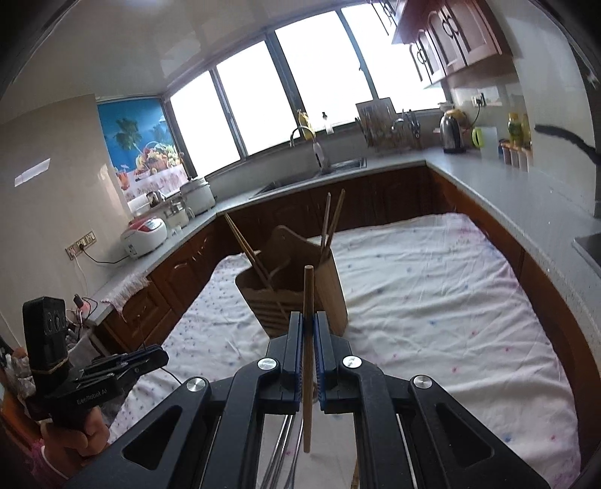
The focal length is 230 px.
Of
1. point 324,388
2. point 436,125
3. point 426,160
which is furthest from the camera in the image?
point 436,125

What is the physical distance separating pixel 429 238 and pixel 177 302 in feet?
4.14

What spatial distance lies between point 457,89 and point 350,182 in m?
1.30

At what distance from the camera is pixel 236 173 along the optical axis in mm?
2033

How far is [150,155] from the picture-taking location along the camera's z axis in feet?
5.57

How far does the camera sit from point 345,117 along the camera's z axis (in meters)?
1.67

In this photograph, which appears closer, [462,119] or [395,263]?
[395,263]

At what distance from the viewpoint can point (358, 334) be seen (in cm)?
35.9

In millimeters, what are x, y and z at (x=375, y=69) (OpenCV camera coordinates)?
(587, -1562, 1381)

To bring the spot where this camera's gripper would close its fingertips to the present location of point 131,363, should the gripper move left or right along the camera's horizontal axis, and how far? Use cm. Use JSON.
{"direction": "left", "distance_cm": 16.5}

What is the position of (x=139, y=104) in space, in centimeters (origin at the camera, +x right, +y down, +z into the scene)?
(-166.2, -154.0, 148.3)

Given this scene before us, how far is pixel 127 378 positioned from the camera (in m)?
0.14

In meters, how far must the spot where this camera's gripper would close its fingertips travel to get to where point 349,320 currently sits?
0.28

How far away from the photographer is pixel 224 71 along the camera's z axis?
1607mm

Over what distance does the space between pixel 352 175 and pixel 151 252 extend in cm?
134.5

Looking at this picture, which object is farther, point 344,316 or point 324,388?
point 344,316

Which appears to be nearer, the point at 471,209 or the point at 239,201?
the point at 471,209

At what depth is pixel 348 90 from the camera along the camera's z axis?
5.065ft

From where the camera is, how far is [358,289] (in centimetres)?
45.4

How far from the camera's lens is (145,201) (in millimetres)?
1564

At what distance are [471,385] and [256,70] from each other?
7.938 ft

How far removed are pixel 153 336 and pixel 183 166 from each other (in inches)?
74.60

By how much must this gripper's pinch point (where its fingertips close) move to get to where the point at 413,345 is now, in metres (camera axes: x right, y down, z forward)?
(0.159, 0.092, 0.170)

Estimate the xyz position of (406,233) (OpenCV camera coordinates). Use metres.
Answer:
(0.264, -0.063, 0.559)

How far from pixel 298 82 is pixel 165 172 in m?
1.52

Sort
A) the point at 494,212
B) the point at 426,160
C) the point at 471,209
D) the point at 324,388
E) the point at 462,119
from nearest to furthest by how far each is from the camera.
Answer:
the point at 324,388
the point at 494,212
the point at 471,209
the point at 426,160
the point at 462,119

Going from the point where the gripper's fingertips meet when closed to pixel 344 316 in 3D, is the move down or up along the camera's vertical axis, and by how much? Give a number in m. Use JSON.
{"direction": "down", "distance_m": 0.062}
